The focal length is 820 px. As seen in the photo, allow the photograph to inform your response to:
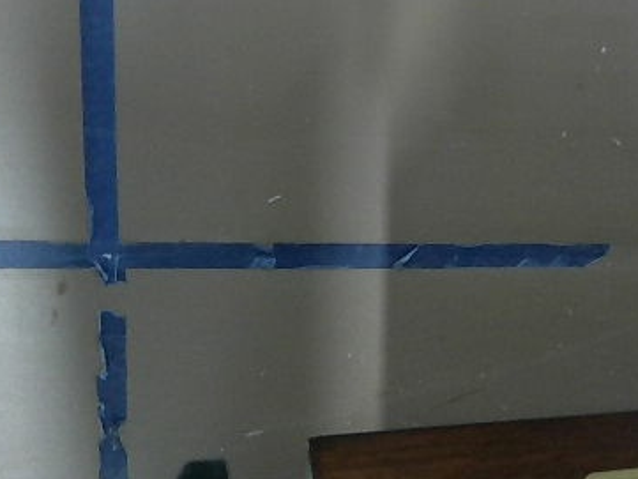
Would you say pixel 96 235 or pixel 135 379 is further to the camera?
pixel 135 379

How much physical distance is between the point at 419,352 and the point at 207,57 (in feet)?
0.45

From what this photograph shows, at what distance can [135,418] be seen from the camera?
12.36 inches

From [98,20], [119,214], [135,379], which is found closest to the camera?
[98,20]

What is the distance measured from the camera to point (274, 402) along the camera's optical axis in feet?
1.04

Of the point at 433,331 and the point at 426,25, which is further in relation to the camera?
the point at 433,331

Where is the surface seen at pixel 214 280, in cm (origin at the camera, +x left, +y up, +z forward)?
(3.6, -1.4, 29.7)

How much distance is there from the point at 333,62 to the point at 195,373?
12.4 centimetres

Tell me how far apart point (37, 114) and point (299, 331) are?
4.60 inches

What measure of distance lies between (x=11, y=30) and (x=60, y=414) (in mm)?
136

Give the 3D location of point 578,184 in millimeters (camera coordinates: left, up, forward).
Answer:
(-97, 20, 298)

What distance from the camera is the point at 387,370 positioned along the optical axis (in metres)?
0.32

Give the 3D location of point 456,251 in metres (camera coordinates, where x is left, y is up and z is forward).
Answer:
(-0.051, -0.005, 0.303)

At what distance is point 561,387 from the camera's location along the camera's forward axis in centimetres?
33.0

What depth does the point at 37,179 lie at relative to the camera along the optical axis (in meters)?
0.28

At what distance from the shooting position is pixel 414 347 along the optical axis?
316 millimetres

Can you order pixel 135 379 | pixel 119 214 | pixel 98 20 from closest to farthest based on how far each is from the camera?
pixel 98 20 < pixel 119 214 < pixel 135 379

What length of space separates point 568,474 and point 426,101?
0.432ft

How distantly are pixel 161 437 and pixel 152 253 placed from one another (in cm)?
7.4

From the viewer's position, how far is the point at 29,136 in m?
0.27

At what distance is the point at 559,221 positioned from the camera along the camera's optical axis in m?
0.30

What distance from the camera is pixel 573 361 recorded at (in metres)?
0.33

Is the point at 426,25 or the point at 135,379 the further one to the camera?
the point at 135,379
